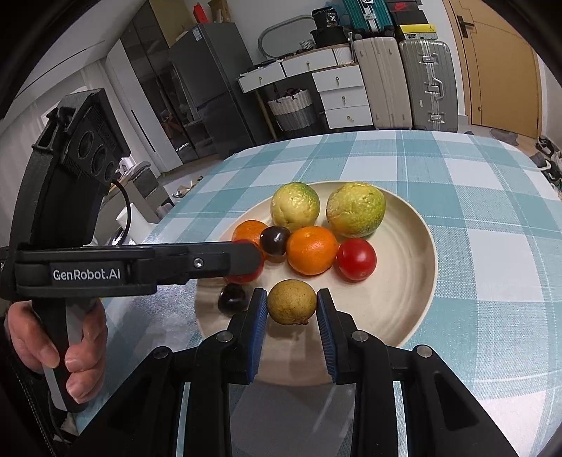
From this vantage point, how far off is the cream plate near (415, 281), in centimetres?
13.1 cm
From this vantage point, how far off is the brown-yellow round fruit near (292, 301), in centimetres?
11.2 cm
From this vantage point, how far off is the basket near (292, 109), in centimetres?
141.8 cm
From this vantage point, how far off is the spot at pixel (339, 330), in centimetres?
7.9 cm
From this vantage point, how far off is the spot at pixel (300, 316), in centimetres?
11.1 cm
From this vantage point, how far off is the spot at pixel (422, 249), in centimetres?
13.8 cm
